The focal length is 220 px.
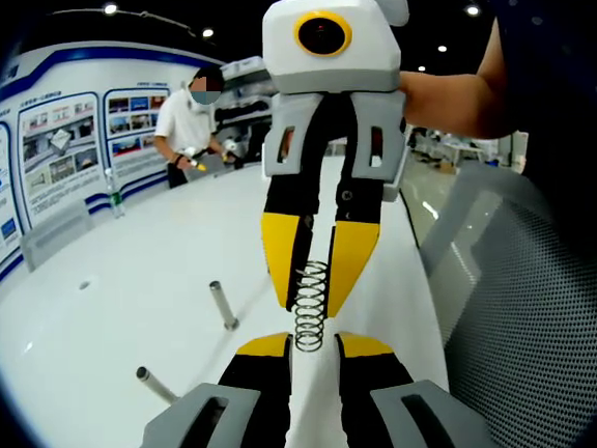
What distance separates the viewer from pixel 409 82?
179 millimetres

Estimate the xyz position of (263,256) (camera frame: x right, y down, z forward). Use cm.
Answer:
(-5.5, 5.2, 34.4)

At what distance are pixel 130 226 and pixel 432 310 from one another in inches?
32.42

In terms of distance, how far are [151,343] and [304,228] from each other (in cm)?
22.8

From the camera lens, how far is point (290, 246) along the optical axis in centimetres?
10.3

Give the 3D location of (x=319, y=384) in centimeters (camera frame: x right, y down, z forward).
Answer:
(1.6, 13.0, 14.4)

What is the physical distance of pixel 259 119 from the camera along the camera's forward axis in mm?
2325

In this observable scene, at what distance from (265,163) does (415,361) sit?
19.8 centimetres

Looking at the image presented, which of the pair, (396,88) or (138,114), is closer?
(396,88)

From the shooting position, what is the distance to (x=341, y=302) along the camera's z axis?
0.308ft

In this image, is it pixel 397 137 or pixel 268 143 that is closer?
pixel 397 137

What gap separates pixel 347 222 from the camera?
96 millimetres

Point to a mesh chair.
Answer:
(551, 319)

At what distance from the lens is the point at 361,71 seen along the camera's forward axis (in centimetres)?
9.2

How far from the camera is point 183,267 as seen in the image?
332mm

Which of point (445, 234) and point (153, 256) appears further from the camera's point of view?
point (153, 256)

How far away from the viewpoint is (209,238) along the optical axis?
1.416 ft

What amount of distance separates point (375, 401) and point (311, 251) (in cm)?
29.9
